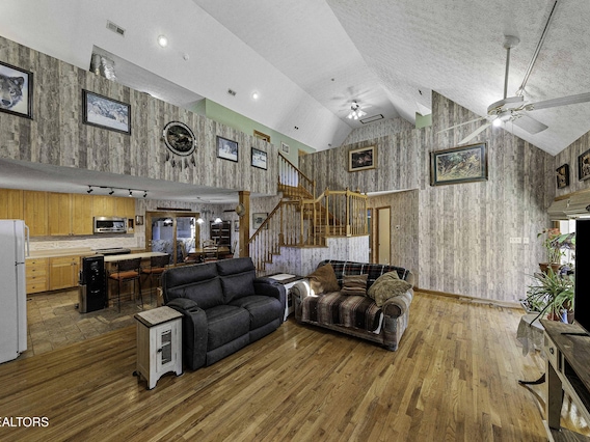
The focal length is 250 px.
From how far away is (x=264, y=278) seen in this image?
3.99 m

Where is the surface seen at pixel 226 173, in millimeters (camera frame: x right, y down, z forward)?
(-1379, -955, 4981)

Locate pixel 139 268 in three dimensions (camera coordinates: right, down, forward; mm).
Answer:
(-3013, 915, 4735)

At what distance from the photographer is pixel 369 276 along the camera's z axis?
402 centimetres

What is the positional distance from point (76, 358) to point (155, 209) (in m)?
5.38

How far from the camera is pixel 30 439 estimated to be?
174 cm

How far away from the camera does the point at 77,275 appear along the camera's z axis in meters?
5.60

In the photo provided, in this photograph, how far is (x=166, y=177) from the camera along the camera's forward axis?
3985 millimetres

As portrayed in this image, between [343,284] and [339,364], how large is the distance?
4.39 ft

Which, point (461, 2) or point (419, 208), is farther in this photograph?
point (419, 208)

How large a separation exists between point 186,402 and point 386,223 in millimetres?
6137

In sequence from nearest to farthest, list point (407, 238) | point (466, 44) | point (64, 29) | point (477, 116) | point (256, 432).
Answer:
point (256, 432), point (466, 44), point (64, 29), point (477, 116), point (407, 238)

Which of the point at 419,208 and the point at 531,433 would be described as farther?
the point at 419,208

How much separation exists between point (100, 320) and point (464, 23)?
6.20 m

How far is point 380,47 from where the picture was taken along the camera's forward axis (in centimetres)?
396

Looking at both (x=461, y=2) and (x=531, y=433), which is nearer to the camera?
(x=531, y=433)

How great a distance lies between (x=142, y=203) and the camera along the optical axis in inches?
285

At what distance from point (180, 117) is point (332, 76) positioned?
13.3 ft

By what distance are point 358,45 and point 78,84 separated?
4255 millimetres

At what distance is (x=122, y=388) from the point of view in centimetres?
231

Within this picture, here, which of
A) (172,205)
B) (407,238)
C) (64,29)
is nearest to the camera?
(64,29)

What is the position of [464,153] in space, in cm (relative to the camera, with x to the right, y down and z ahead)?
(351, -141, 525)

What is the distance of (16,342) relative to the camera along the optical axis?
2732 mm
